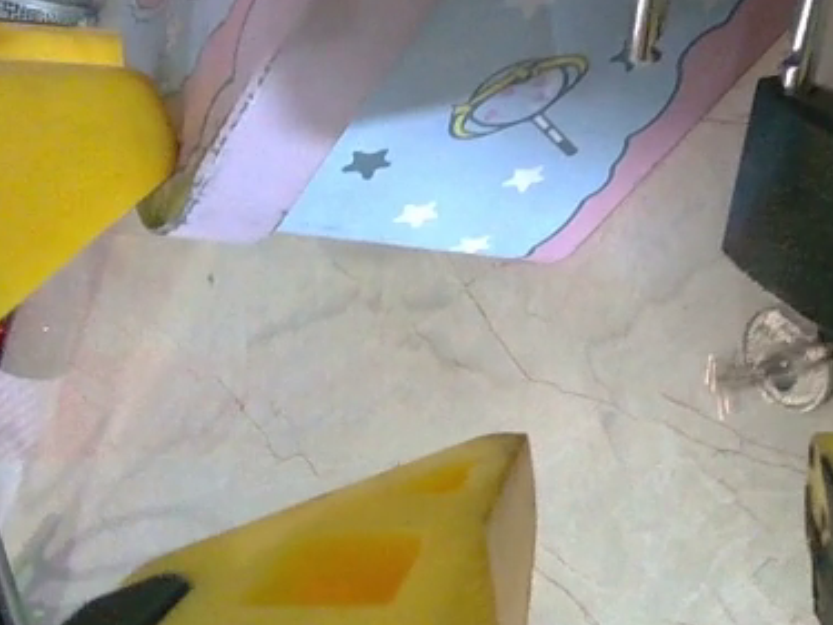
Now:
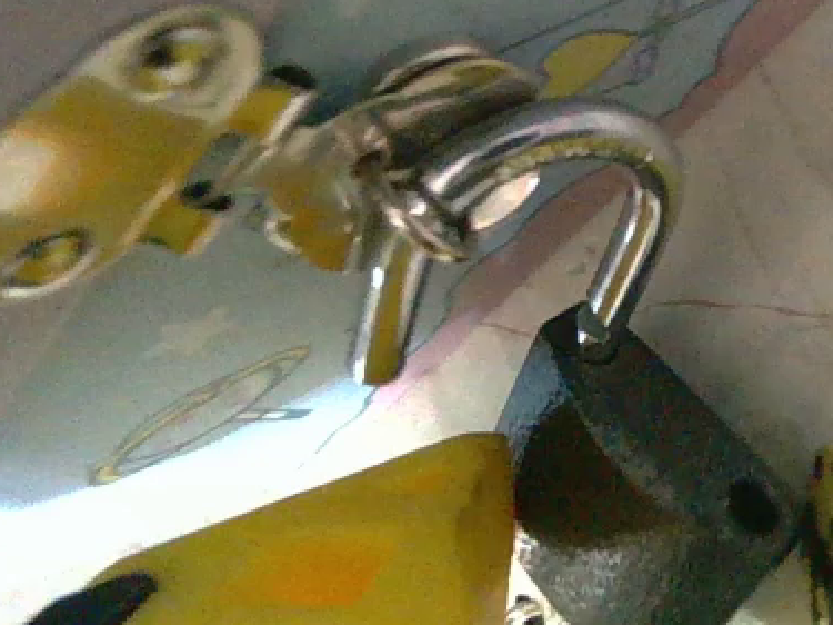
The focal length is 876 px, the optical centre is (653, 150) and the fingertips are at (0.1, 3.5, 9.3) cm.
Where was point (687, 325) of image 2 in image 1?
out of view
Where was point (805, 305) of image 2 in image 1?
out of view
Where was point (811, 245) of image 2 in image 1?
out of view
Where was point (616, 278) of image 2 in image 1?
[803, 23]
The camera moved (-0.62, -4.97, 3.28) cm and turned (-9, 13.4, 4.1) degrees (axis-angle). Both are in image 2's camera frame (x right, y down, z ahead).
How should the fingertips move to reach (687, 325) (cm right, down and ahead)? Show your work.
Match in image 1: out of view, so can't triangulate
Depth: about 9.8 cm
Right of the camera = (x - centre x) * depth / focal length = (687 - 653) * 9.8 / 876 = 0.4 cm
Down from the camera = (y - centre y) * depth / focal length = (325 - 150) * 9.8 / 876 = 2.0 cm
From the fingertips = (right, down, depth) - fingertips = (0.4, 2.0, 9.8) - (0.1, 3.5, 9.3) = (0.3, -1.5, 0.5) cm
If I closed now, would that point be between the fingertips? maybe
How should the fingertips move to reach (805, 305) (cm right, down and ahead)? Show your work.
Match in image 1: out of view, so can't triangulate
Depth: about 9.1 cm
Right of the camera = (x - centre x) * depth / focal length = (805 - 653) * 9.1 / 876 = 1.6 cm
Down from the camera = (y - centre y) * depth / focal length = (305 - 150) * 9.1 / 876 = 1.6 cm
From the fingertips = (right, down, depth) - fingertips = (1.6, 1.6, 9.1) - (0.1, 3.5, 9.3) = (1.5, -1.9, -0.2) cm
If I closed now, would that point be between the fingertips? maybe
